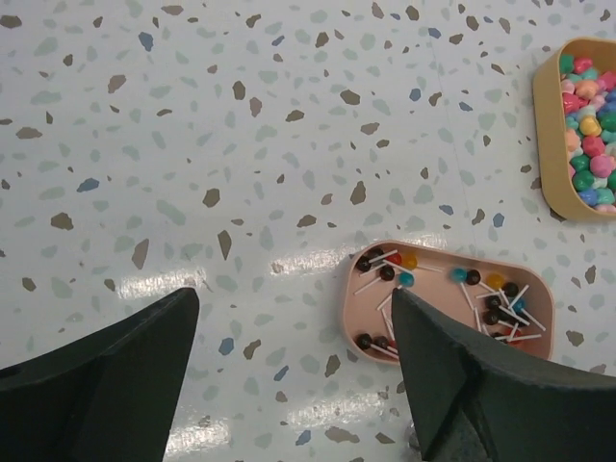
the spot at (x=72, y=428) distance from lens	2.8 inches
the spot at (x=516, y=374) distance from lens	2.6 inches
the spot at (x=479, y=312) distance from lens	14.1 inches
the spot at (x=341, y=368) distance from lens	13.3 inches
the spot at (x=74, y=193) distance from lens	13.1 inches
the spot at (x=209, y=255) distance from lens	13.4 inches
